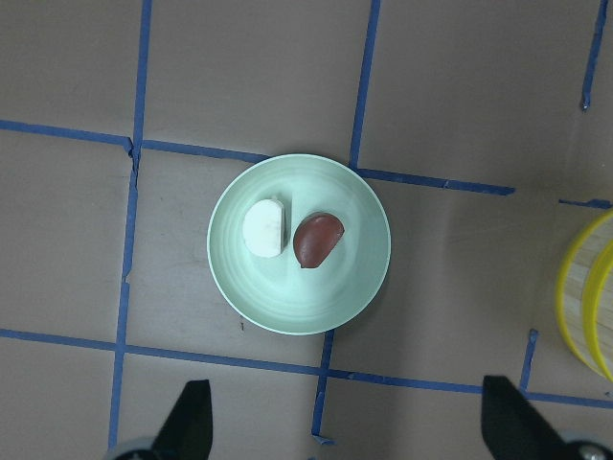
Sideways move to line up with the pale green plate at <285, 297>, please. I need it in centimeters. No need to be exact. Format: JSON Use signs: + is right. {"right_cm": -4}
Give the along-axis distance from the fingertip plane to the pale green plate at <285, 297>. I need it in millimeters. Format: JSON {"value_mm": 348}
